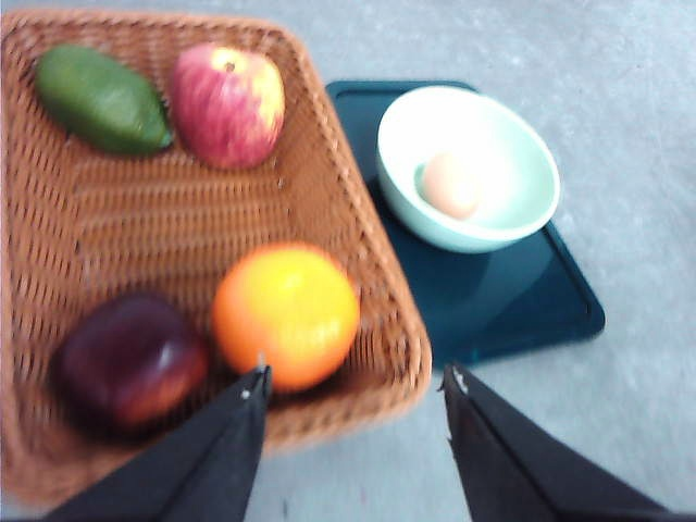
Between the surface at 35,289 and the surface at 314,332, what's the distance? No need to be exact. Don't use digits.
fourteen centimetres
How far back from the lens is the surface at 35,289? No need to be exact. Don't use digits.
twenty-four centimetres
Tell me if the surface at 559,346 is beyond 50 centimetres from the camera. Return a boolean.
false
